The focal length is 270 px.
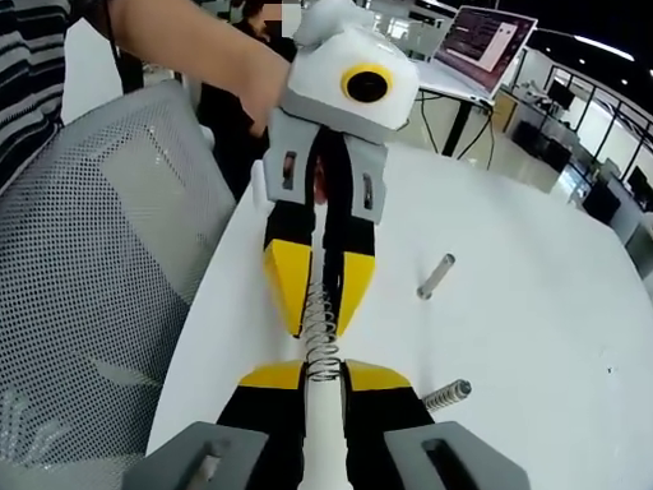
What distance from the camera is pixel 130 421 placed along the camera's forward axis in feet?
0.459

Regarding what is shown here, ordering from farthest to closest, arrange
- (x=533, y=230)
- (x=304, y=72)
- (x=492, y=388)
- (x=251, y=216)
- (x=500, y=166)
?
(x=500, y=166) → (x=533, y=230) → (x=251, y=216) → (x=492, y=388) → (x=304, y=72)

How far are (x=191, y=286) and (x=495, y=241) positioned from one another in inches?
17.20

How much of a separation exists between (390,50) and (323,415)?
0.790ft

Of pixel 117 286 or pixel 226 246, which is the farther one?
pixel 226 246

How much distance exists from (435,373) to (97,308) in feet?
0.952

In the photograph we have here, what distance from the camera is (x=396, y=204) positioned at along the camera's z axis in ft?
1.286

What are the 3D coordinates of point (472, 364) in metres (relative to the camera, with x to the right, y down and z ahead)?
(0.147, 0.117, 0.223)

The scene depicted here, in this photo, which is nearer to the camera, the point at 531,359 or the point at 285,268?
the point at 285,268

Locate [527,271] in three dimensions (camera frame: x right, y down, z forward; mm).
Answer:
(326, 39, 349)

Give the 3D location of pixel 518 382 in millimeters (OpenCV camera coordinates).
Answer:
(211, 145, 210)

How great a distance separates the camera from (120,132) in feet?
0.547

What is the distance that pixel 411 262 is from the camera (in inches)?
12.23

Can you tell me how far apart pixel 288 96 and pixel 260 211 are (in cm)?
20.3

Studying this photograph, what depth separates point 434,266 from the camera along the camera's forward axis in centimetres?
31.3

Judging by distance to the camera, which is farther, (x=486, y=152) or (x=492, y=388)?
(x=486, y=152)

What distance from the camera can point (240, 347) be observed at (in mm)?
202

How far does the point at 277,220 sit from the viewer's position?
13.7 cm

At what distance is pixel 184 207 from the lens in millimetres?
246

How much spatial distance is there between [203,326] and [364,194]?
16.9 cm

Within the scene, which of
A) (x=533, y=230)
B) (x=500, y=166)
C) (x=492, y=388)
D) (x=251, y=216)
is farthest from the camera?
(x=500, y=166)

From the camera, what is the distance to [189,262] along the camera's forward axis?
0.823 ft

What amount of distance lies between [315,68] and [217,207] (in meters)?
0.220
